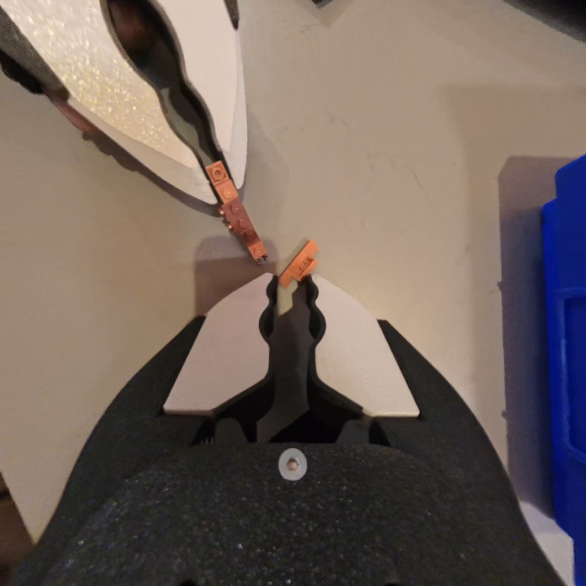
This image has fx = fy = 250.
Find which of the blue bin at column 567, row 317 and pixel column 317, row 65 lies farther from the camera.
pixel column 317, row 65

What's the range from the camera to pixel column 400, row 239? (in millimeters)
around 151mm

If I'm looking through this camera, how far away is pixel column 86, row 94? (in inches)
around 3.2in

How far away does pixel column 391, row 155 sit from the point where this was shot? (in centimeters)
around 15.4cm

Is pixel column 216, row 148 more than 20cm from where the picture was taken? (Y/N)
N

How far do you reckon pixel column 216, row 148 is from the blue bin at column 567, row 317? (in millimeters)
around 184mm

